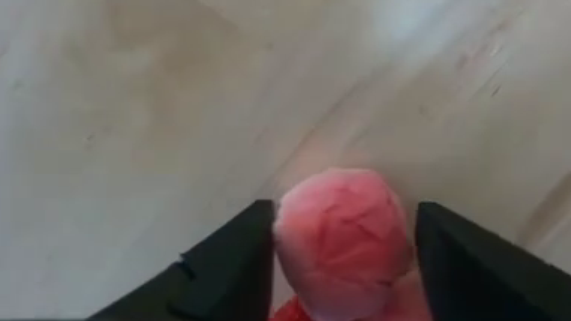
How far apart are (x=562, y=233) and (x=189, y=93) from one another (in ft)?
0.325

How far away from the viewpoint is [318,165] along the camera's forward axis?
11.5 cm

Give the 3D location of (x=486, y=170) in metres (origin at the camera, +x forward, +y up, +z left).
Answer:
(0.116, -0.002, -0.049)

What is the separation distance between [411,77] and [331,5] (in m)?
0.024

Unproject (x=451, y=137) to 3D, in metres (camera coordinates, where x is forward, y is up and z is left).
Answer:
(0.113, 0.006, -0.039)

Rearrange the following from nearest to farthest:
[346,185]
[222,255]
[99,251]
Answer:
[222,255] < [346,185] < [99,251]

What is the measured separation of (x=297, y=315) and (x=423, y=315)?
0.027 m

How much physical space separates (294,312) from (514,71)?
0.073 metres

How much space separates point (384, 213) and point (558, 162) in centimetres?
5.0

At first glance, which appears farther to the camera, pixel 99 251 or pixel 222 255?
pixel 99 251

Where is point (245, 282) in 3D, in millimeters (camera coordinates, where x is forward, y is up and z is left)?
(75, -19, 6)

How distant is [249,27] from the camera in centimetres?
10.4

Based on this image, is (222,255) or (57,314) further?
(57,314)

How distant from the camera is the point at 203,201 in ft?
0.387

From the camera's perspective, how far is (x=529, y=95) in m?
0.110

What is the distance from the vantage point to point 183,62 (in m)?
0.106

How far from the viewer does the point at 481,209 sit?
119mm

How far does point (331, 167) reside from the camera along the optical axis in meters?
0.115

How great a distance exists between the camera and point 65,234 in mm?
120

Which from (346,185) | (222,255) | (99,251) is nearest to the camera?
(222,255)

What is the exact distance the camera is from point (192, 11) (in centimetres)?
10.2

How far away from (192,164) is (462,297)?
0.213ft

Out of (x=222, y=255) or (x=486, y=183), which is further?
(x=486, y=183)
